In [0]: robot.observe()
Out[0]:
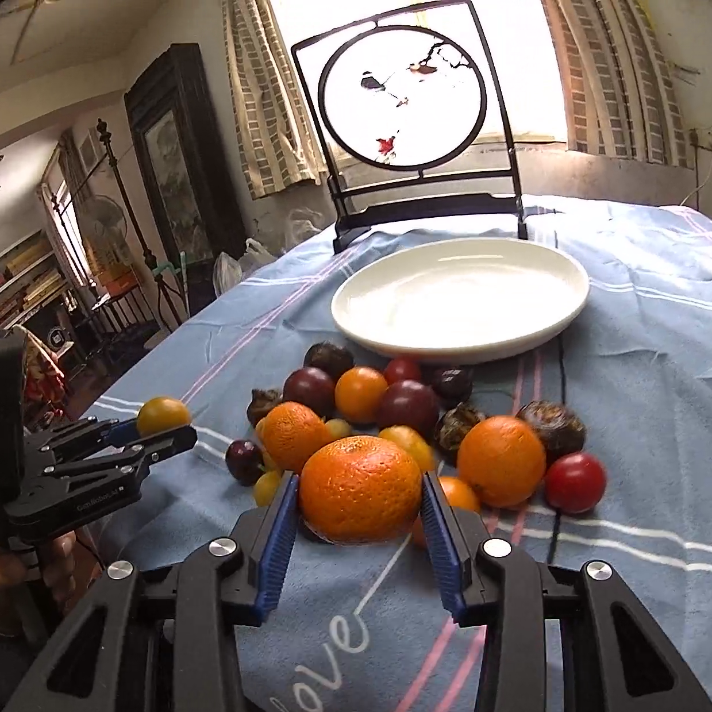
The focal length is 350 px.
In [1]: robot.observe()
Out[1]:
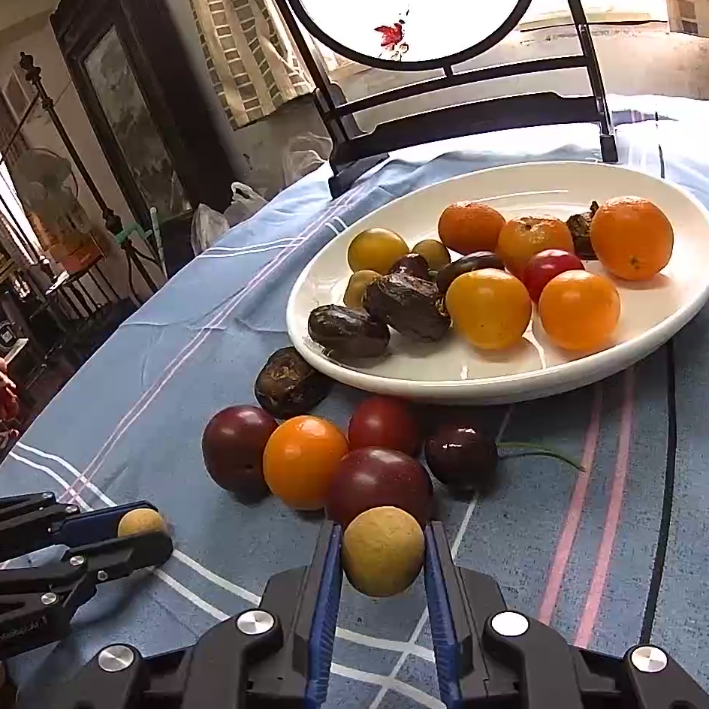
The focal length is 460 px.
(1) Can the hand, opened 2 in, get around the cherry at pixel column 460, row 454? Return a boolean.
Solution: true
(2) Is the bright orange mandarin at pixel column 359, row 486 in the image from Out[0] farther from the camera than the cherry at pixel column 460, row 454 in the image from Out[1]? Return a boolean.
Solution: false
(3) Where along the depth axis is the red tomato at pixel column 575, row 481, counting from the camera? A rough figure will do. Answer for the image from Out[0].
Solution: 6 in
